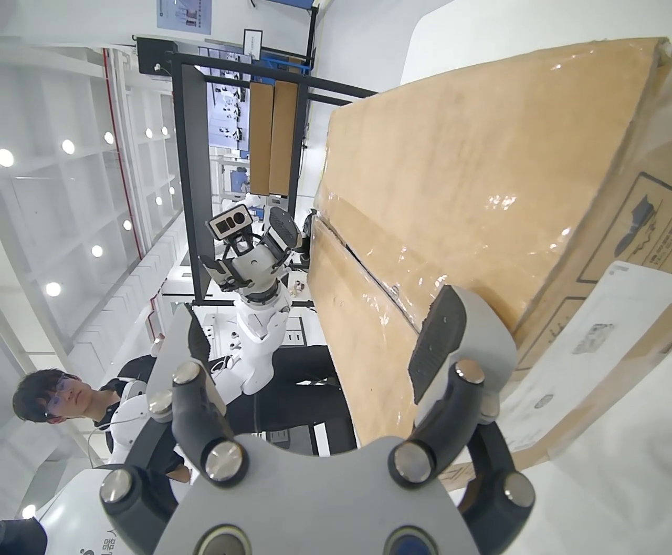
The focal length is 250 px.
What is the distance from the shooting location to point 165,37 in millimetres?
2934

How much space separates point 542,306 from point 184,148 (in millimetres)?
843

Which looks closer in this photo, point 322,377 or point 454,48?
point 454,48

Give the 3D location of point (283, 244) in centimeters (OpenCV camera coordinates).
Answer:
(-6.3, -4.6, 35.3)

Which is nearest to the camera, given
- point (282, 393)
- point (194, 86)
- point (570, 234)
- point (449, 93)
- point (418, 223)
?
point (570, 234)

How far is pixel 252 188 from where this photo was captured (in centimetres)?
79.2

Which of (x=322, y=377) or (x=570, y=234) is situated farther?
(x=322, y=377)

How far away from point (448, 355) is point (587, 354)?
0.285 feet

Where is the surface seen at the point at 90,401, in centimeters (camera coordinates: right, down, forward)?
(-81.1, 41.3, 82.5)

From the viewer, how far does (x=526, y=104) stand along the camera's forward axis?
0.071 m

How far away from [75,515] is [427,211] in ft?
1.902

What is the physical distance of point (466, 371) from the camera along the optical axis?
0.070m

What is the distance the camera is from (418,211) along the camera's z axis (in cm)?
12.9

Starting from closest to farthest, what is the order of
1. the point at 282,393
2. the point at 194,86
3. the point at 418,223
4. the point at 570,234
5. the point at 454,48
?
1. the point at 570,234
2. the point at 418,223
3. the point at 454,48
4. the point at 194,86
5. the point at 282,393

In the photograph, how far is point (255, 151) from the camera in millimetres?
740

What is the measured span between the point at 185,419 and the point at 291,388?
36.83 inches

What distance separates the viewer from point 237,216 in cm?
39.6

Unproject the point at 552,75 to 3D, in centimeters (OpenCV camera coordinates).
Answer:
(6.4, -5.8, 6.3)

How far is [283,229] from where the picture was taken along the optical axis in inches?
13.40

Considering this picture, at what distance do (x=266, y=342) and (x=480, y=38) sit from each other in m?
0.597

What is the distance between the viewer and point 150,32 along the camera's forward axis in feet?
9.451

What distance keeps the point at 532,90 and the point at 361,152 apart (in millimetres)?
137

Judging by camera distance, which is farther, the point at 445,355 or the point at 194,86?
the point at 194,86
